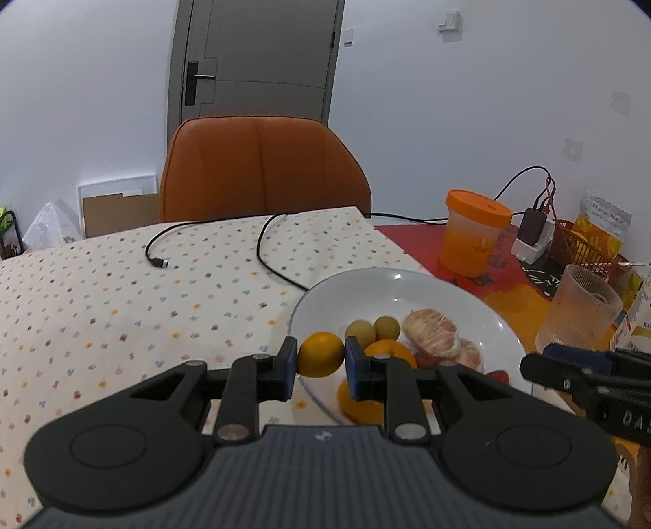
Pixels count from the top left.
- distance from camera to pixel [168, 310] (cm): 25.7
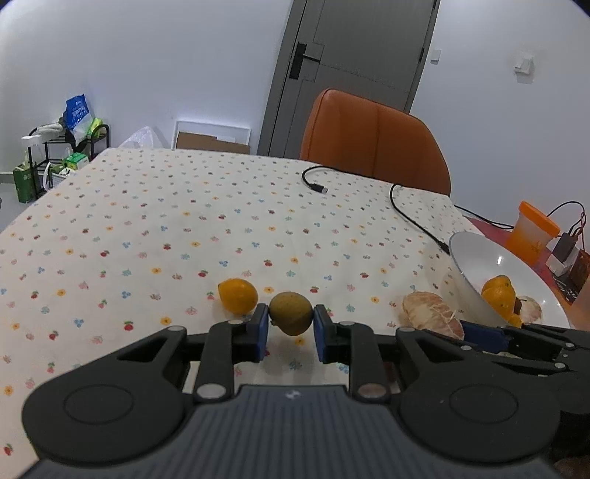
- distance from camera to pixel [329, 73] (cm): 132.1
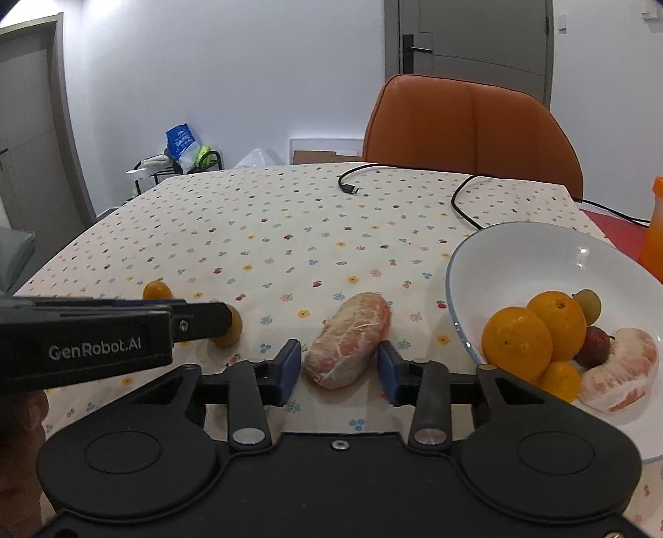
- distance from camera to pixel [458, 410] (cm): 12.3
